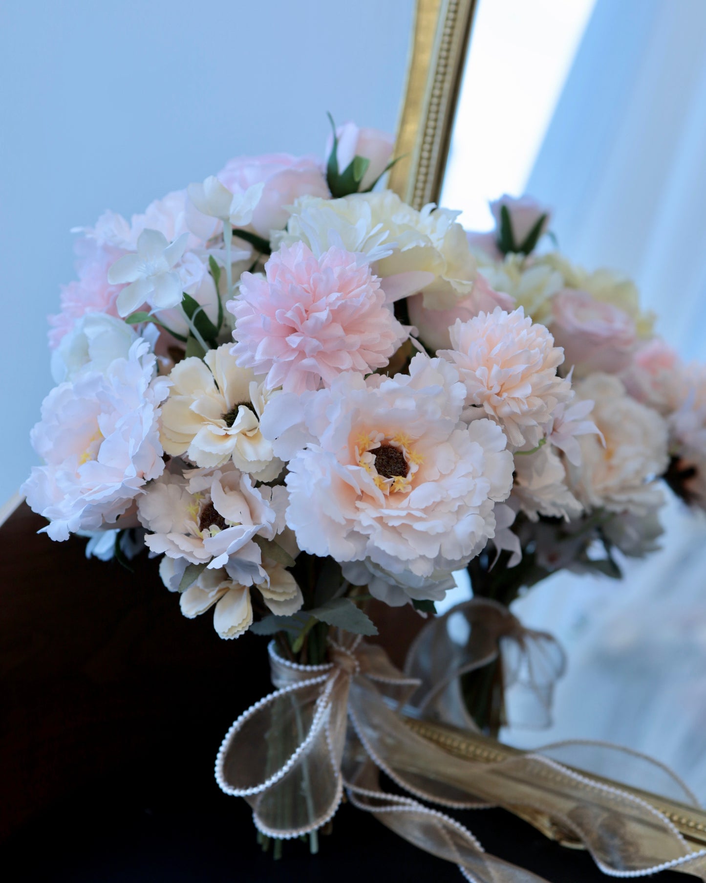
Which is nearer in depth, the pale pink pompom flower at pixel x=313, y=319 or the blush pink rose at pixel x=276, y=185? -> The pale pink pompom flower.
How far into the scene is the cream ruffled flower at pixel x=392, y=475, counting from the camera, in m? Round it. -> 0.45 m.
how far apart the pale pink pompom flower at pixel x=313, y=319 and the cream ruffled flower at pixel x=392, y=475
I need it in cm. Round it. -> 8 cm.
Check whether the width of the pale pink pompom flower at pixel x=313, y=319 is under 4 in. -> Yes.
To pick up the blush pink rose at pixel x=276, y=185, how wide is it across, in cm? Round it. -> 5 cm.
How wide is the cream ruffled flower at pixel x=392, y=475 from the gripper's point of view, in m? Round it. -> 0.11 m.
